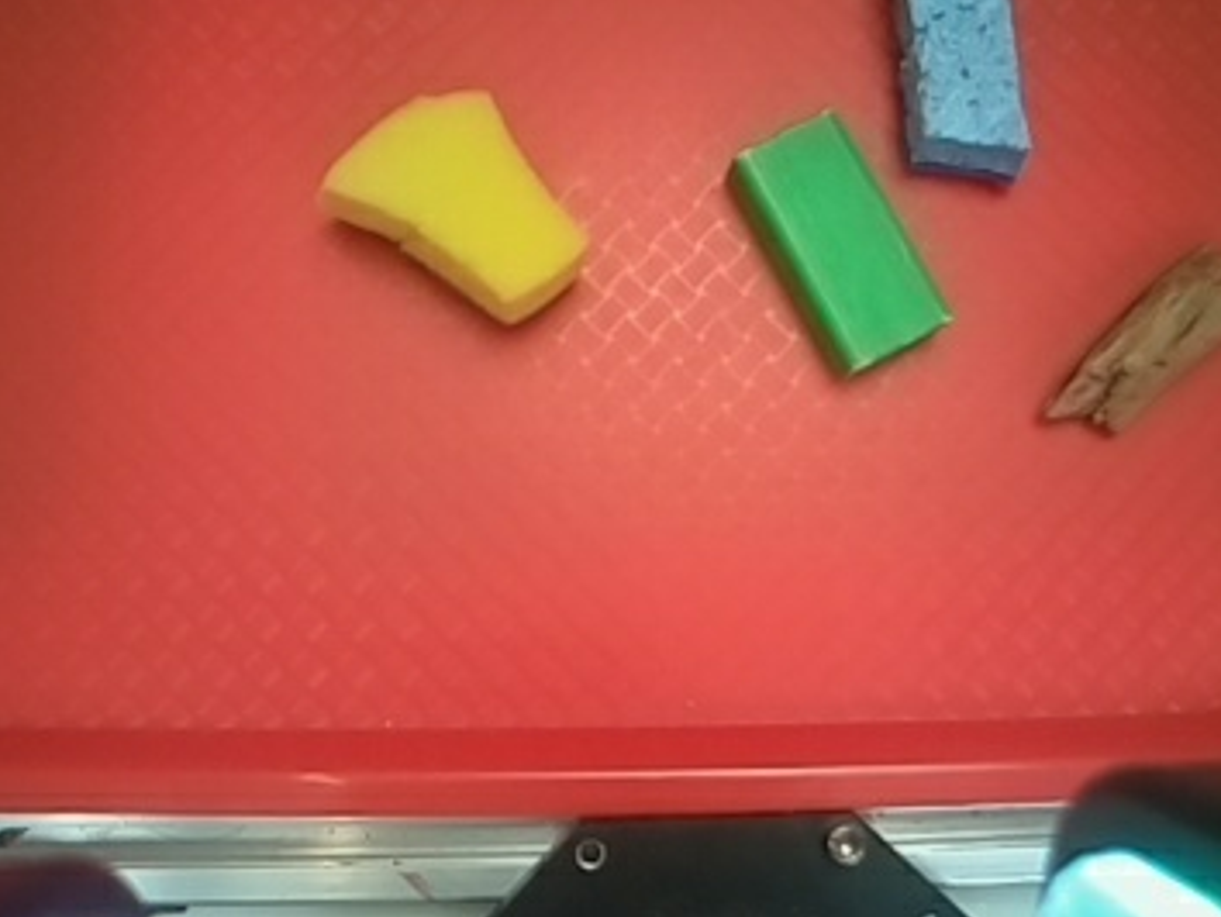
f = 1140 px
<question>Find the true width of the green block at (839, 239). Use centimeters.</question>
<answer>3.3cm wide.</answer>
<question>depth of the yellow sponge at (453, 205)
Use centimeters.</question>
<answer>Approximately 27.0cm.</answer>
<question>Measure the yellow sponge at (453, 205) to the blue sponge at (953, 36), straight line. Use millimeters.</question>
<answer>Around 134mm, point to point.</answer>
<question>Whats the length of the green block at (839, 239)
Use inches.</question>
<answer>close to 2.4in</answer>
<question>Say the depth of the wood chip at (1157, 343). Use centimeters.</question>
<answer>It's about 28.2cm away.</answer>
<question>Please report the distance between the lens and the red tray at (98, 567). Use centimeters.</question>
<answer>Close to 28.1cm.</answer>
